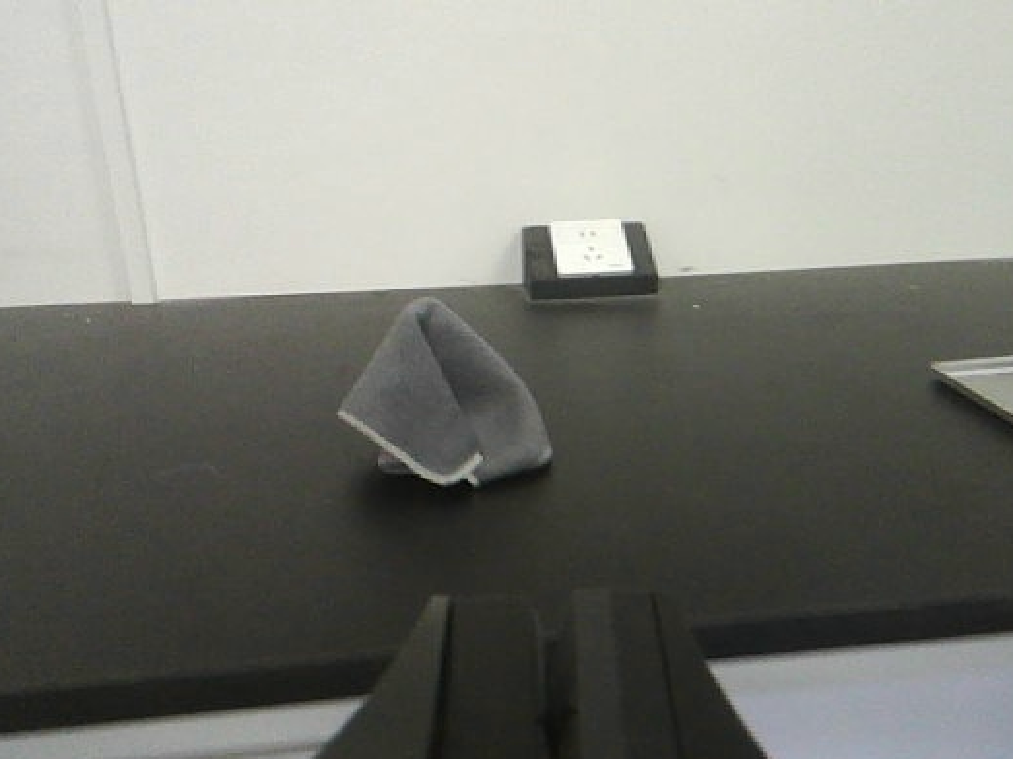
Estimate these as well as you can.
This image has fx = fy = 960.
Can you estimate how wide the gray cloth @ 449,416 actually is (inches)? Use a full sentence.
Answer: The gray cloth @ 449,416 has a width of 4.7 in.
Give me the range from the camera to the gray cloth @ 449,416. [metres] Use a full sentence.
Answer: Seen from the camera, the gray cloth @ 449,416 lies at a depth of 0.617 m.
